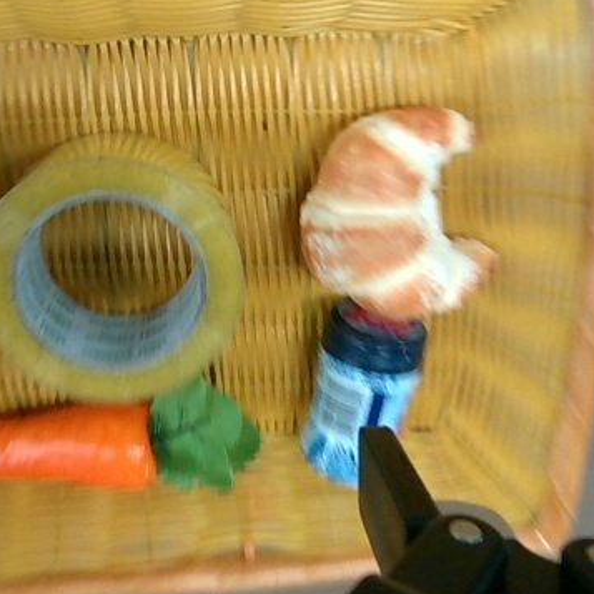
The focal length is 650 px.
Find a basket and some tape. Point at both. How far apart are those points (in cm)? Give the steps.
Basket: pixel (230, 44), depth ~ 28.7 cm
Tape: pixel (94, 355), depth ~ 28.8 cm
Gap in the image plane ~ 15.2 cm
Depth gap = 28.8 - 28.7 = 0.1 cm
Straight-line distance = sqrt(gap in the image plane**2 + depth gap**2) = sqrt(15.2**2 + 0.1**2) = 15.2 cm
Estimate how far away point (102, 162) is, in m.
0.25
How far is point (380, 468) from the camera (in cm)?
12.8
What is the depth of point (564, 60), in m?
0.25
